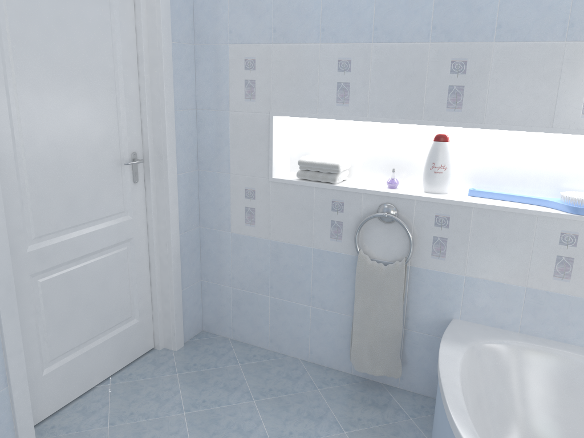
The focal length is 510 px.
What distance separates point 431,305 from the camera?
7.86 ft

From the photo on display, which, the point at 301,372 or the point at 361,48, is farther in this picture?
the point at 301,372

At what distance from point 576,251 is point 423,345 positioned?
817 mm

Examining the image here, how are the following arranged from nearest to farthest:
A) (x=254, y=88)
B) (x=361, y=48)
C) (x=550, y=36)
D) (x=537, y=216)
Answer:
(x=550, y=36)
(x=537, y=216)
(x=361, y=48)
(x=254, y=88)

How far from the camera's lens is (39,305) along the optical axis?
2177mm

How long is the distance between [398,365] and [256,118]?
1.42m

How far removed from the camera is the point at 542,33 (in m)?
1.93

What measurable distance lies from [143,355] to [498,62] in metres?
2.30

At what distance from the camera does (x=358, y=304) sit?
2489 millimetres

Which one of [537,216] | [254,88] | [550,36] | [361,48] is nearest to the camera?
[550,36]

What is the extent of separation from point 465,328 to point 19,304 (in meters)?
1.91

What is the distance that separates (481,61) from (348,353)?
61.1 inches

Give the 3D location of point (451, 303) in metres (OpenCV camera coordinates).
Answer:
(0.74, 0.39, 2.35)

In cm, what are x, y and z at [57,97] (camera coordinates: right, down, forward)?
(-98, -51, 210)

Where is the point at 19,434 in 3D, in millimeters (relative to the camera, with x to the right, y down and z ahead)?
(-1089, 859, 2018)

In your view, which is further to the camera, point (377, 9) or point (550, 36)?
point (377, 9)

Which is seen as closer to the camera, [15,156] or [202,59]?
[15,156]

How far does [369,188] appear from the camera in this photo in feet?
7.95

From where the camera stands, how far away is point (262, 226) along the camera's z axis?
2727mm

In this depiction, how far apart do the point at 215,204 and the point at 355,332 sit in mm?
1040

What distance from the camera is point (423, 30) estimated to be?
212 cm

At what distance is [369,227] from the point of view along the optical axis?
2446 mm

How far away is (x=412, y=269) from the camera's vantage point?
239cm
